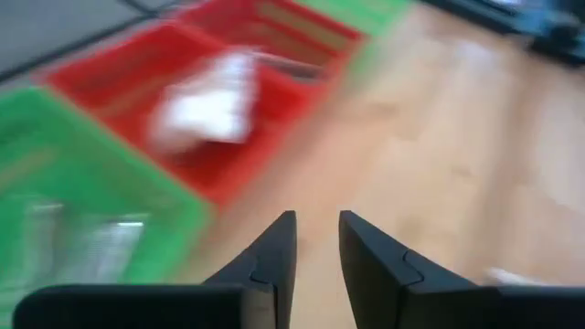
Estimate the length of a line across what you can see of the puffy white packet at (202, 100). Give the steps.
Physical size ≈ 7.3 cm
Opposite edges: (161, 108), (257, 91)
Size in the image = sqrt((257 - 161)^2 + (108 - 91)^2) = 97 px
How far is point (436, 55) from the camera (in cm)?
39.0
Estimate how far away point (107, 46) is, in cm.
22.1
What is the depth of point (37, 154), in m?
0.20
